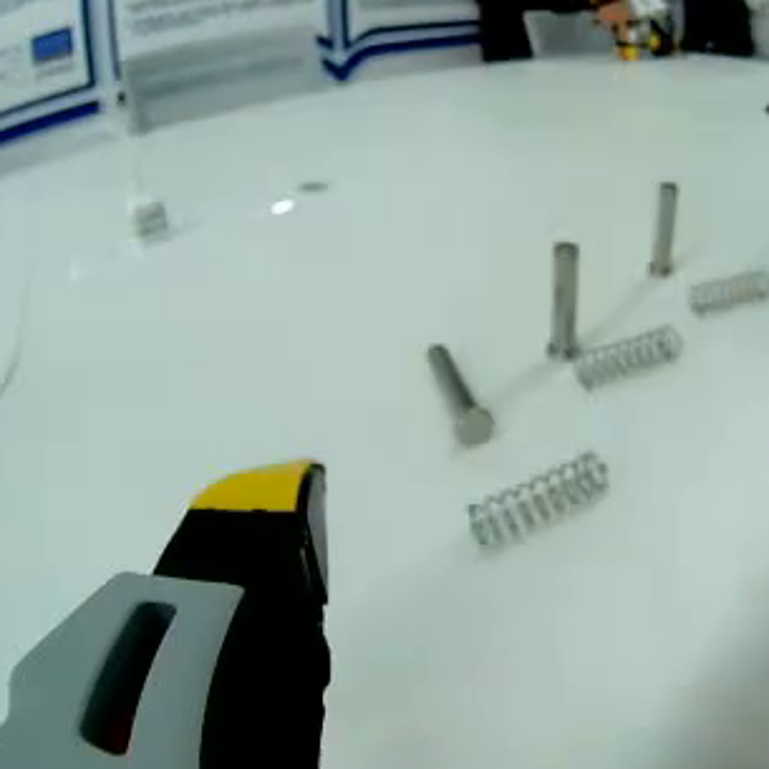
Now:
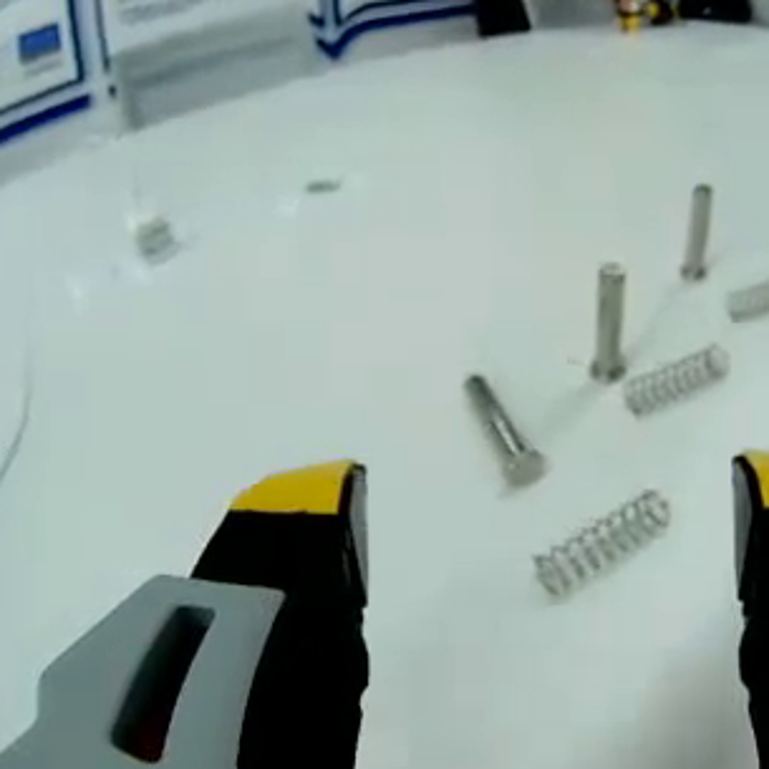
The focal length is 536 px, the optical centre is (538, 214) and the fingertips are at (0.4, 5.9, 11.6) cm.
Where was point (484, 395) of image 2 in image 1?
[445, 363]
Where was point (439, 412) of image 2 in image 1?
[402, 383]
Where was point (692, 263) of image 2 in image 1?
[659, 260]
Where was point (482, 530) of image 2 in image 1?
[428, 484]
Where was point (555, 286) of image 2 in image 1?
[524, 277]
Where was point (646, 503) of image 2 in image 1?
[585, 464]
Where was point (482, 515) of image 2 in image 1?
[434, 474]
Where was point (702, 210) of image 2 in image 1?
[668, 208]
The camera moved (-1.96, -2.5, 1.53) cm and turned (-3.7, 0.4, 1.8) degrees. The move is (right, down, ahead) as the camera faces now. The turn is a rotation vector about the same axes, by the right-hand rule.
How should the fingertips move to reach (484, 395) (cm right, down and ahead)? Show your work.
In image 1: (445, 363)
Lens distortion: small
Without the rotation = (445, 363) rotated by (3.7, -0.4, -1.8) degrees = (447, 329)
Parallax in y = 329 - 395 = -66 px
Pixels from centre = 329 - 214 = 115 px
Depth = (focal length × move down - pixels from centre × move ahead) / parallax = (536 × (-2.5) - 115 × 1.53) / (-66) = (-1340 - 175.95) / (-66) = -1515.95 / (-66) = 23.0 cm
Right of the camera ≈ -2.4 cm
Down from the camera ≈ 8.1 cm
From the fingertips = (right, down, depth) - fingertips = (-2.4, 8.1, 23.0) - (0.4, 5.9, 11.6) = (-2.8, 2.2, 11.4) cm
Between the fingers? no
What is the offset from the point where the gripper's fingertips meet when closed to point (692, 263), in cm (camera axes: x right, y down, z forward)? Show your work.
In image 1: (659, 260)
Lens distortion: small
Without the rotation = (659, 260) rotated by (3.7, -0.4, -1.8) degrees = (656, 221)
Parallax in y = 221 - 263 = -42 px
Pixels from centre = 221 - 214 = 7 px
Depth = (focal length × move down - pixels from centre × move ahead) / parallax = (536 × (-2.5) - 7 × 1.53) / (-42) = (-1340 - 10.71) / (-42) = -1350.71 / (-42) = 32.2 cm
Right of the camera ≈ 9.5 cm
Down from the camera ≈ 3.1 cm
From the fingertips = (right, down, depth) - fingertips = (9.5, 3.1, 32.2) - (0.4, 5.9, 11.6) = (9.1, -2.8, 20.6) cm
Between the fingers? no
